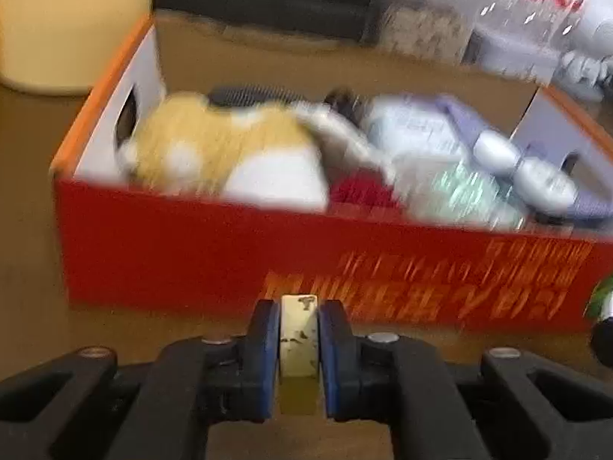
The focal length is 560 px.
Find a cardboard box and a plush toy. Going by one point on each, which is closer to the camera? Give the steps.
Cardboard box: at (135, 248), depth ≈ 21.9 cm
Plush toy: at (255, 157), depth ≈ 28.3 cm
Depths: 21.9 < 28.3
Closer: cardboard box
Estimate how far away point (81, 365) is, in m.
0.09
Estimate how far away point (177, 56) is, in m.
0.41
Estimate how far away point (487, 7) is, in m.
0.65
